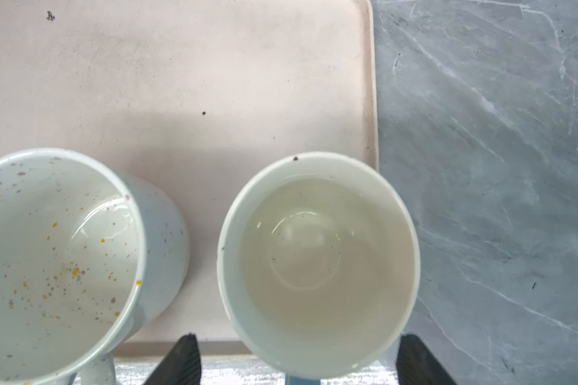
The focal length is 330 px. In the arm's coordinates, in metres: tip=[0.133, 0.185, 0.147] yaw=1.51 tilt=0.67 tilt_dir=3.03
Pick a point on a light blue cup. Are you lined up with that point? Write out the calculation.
Light blue cup: at (318, 260)
Where the gripper would land if lowered vertically: (293, 285)
Offset right in the picture: about 0.017 m
Offset up in the picture: about 0.015 m
Picture right, in the arm's axes = (cos(yaw), sin(yaw)) = (cos(1.51), sin(1.51)) = (0.061, 0.998)
Picture up, in the arm's axes = (-sin(yaw), cos(yaw)) = (-0.998, 0.061)
Move = offset right * picture right + offset up * picture up = 0.017 * (0.061, 0.998) + 0.015 * (-0.998, 0.061) = (-0.014, 0.018) m
Goal = tip + move = (0.133, 0.185) + (-0.014, 0.018) = (0.119, 0.203) m
Length of the move = sqrt((-0.014)^2 + 0.018^2) = 0.023 m
Lined up (within 0.02 m)? 0.023 >= 0.02, so no
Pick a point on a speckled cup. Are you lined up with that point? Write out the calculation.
Speckled cup: at (29, 267)
Where the gripper would land if lowered vertically: (293, 285)
Offset right in the picture: about -0.148 m
Offset up in the picture: about 0.017 m
Picture right, in the arm's axes = (cos(yaw), sin(yaw)) = (cos(1.51), sin(1.51)) = (0.061, 0.998)
Picture up, in the arm's axes = (-sin(yaw), cos(yaw)) = (-0.998, 0.061)
Move = offset right * picture right + offset up * picture up = -0.148 * (0.061, 0.998) + 0.017 * (-0.998, 0.061) = (-0.026, -0.147) m
Goal = tip + move = (0.133, 0.185) + (-0.026, -0.147) = (0.107, 0.038) m
Length of the move = sqrt((-0.026)^2 + (-0.147)^2) = 0.149 m
Lined up (within 0.02 m)? 0.149 >= 0.02, so no
